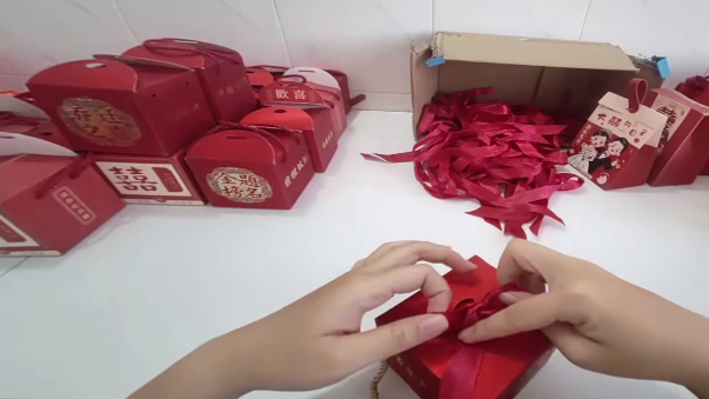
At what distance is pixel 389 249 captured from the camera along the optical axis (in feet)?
0.813

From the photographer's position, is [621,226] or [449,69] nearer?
[621,226]

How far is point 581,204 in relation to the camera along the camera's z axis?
0.432 meters

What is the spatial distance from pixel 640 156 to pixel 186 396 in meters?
0.508

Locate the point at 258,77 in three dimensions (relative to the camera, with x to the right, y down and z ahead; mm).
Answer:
(-149, -263, 649)

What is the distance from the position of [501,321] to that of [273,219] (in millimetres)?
334

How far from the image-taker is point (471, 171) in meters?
0.486

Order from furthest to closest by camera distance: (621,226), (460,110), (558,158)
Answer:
(460,110) → (558,158) → (621,226)

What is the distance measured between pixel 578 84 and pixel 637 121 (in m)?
0.246

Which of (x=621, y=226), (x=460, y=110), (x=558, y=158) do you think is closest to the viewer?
(x=621, y=226)

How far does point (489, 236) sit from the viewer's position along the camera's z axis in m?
0.405

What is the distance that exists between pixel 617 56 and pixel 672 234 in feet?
1.149

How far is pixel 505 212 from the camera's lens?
43.2 centimetres

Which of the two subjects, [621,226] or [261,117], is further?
[261,117]

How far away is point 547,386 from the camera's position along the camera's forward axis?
262 mm

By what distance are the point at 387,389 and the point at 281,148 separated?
0.312 meters

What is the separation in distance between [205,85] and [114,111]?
0.096 meters

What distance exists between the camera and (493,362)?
212 mm

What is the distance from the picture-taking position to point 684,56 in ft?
1.602

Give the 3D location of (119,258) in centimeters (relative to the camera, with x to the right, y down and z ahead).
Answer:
(-22.9, 7.5, 49.2)

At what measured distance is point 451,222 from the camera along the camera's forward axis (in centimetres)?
43.5

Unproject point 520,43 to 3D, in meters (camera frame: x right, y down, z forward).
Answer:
(0.243, -0.316, 0.494)
